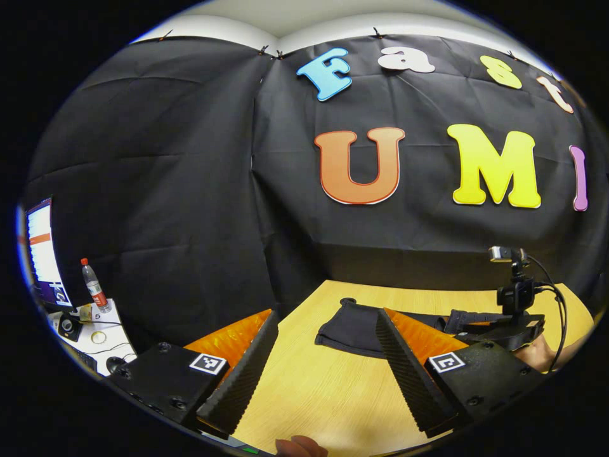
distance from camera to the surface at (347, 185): 570 millimeters.
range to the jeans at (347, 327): 442 millimeters.
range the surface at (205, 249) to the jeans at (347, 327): 571 millimeters.
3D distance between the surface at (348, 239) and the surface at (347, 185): 189 millimeters.
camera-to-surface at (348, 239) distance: 614 millimeters.
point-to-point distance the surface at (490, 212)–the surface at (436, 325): 382 millimeters.
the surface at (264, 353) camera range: 103 millimeters.
